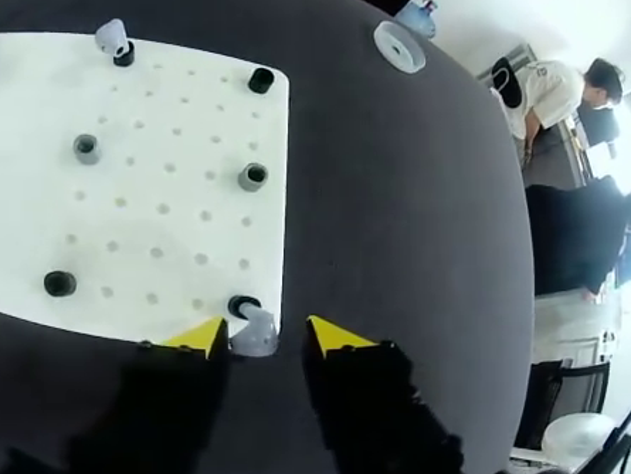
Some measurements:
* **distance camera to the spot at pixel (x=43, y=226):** 9.0 cm
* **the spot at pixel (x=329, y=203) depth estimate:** 17.5 cm
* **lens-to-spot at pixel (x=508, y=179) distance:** 33.2 cm
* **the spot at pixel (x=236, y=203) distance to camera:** 14.0 cm
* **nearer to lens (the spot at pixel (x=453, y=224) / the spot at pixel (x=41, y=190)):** the spot at pixel (x=41, y=190)
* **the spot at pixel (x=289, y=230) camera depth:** 15.9 cm
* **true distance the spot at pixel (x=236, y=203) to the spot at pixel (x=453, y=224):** 18.3 cm
